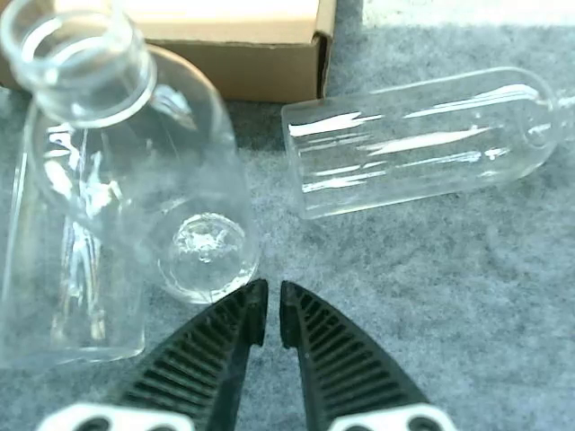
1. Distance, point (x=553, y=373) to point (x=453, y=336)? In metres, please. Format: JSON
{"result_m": 0.035}
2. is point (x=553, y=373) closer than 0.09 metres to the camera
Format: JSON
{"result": false}
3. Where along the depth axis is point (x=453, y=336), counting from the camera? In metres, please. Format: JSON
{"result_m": 0.146}
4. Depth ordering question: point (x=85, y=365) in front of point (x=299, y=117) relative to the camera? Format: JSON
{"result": true}
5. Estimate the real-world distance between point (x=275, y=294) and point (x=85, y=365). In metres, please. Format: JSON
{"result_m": 0.074}
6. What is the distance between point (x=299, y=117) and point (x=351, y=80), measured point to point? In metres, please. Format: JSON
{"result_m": 0.030}
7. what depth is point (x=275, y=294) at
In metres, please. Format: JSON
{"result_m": 0.154}
